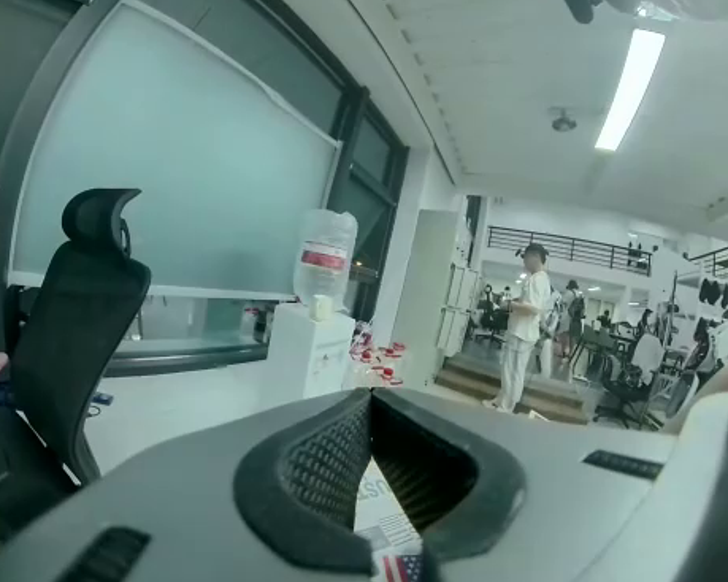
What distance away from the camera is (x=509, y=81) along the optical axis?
1391 millimetres

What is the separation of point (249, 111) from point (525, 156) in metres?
2.908

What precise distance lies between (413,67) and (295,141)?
1227 millimetres

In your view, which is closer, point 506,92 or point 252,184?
point 252,184

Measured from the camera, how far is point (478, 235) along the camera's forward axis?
5.857 m

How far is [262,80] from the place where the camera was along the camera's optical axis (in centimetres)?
109.4

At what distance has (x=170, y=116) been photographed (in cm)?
74.7

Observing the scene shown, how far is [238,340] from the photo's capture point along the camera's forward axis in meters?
1.586

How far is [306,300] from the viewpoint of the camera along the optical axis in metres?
1.068

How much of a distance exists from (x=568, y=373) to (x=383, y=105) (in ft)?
15.975

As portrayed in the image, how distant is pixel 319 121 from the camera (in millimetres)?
1566

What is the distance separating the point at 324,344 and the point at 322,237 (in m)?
0.474

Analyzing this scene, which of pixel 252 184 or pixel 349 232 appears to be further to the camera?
pixel 252 184

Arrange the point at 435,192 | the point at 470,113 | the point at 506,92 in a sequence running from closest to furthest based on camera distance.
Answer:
the point at 506,92 < the point at 470,113 < the point at 435,192

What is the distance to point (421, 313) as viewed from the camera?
2237mm

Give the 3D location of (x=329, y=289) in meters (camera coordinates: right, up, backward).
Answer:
(-0.155, 0.007, -1.064)

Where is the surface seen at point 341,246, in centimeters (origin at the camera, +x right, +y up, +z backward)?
(-10.0, 20.0, -106.3)

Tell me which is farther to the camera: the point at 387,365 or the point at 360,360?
the point at 387,365

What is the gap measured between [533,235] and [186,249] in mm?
7134

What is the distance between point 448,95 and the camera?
5.889 ft

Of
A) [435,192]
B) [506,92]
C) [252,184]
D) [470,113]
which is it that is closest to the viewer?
[252,184]

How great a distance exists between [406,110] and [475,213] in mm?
4842

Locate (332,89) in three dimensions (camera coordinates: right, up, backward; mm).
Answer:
(-255, 1605, -1554)
